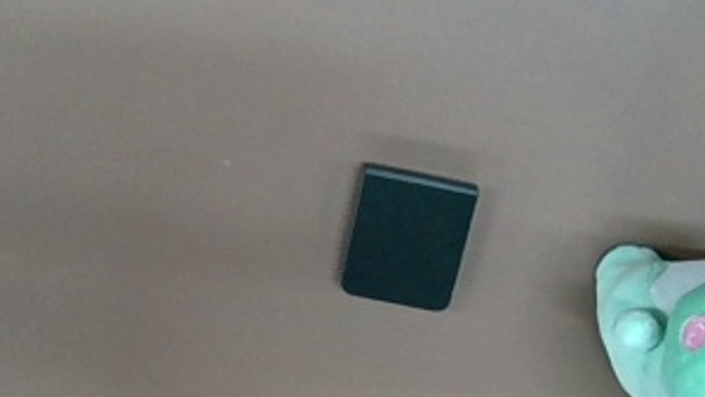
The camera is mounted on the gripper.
Please tell me the depth of the phone as seen from the camera.
roughly 56.8 centimeters
Tell me if the phone would slide into a 10 centimeters opening without touching the sides. Yes or no?
yes
